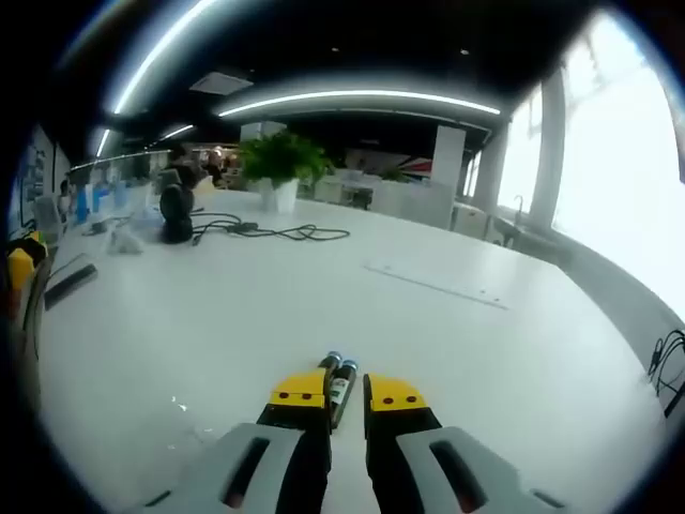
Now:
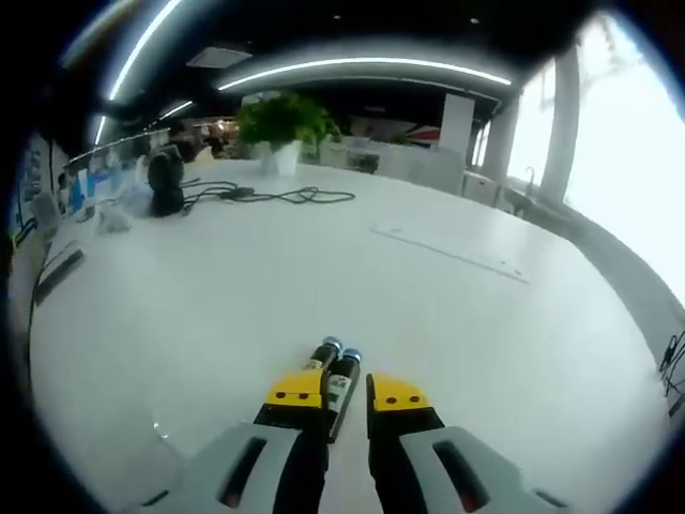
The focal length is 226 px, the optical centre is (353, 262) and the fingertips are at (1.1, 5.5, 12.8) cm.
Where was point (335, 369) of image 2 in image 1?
[338, 374]
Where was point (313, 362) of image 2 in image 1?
[319, 369]
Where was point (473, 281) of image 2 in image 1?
[463, 312]
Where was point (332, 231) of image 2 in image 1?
[330, 267]
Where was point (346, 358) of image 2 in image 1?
[344, 367]
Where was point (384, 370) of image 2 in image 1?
[380, 373]
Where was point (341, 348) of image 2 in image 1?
[341, 360]
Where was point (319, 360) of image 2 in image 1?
[323, 367]
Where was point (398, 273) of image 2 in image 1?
[389, 304]
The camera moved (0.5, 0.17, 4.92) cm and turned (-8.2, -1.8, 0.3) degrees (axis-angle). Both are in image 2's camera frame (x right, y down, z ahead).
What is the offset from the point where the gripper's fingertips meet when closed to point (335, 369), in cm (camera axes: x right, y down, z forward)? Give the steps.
Same point in image 1: (338, 374)
Lens distortion: too large to triangulate
Estimated depth ≈ 13.6 cm
Right of the camera ≈ -1.1 cm
Down from the camera ≈ 7.1 cm
From the fingertips = (right, down, depth) - fingertips = (-1.1, 7.1, 13.6) - (1.1, 5.5, 12.8) = (-2.2, 1.6, 0.8) cm
Between the fingers? maybe
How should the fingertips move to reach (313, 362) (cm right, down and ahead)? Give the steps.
Same point in image 1: (319, 369)
Lens distortion: too large to triangulate
Estimated depth ≈ 13.6 cm
Right of the camera ≈ -2.6 cm
Down from the camera ≈ 6.5 cm
From the fingertips = (right, down, depth) - fingertips = (-2.6, 6.5, 13.6) - (1.1, 5.5, 12.8) = (-3.7, 1.0, 0.8) cm
Between the fingers? maybe
